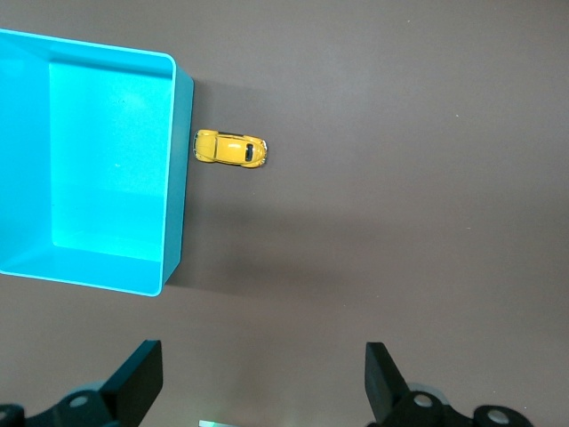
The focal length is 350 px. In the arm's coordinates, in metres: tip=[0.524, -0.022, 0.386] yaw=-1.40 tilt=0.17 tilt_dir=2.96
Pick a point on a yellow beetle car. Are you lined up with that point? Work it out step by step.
Yellow beetle car: at (229, 149)
Spot straight below the gripper: (295, 194)
Error right in the picture ≈ -0.092 m
Error up in the picture ≈ 0.076 m
Picture right, in the arm's axes = (cos(yaw), sin(yaw)) = (cos(-1.40), sin(-1.40)) = (0.170, -0.985)
Picture up, in the arm's axes = (-sin(yaw), cos(yaw)) = (0.985, 0.170)
Move = error right * picture right + error up * picture up = -0.092 * (0.170, -0.985) + 0.076 * (0.985, 0.170) = (0.059, 0.104) m
Goal = tip + move = (0.524, -0.022) + (0.059, 0.104) = (0.583, 0.082) m
Length of the move = sqrt(0.059^2 + 0.104^2) = 0.120 m
Lined up (within 0.02 m)? 0.120 >= 0.02, so no
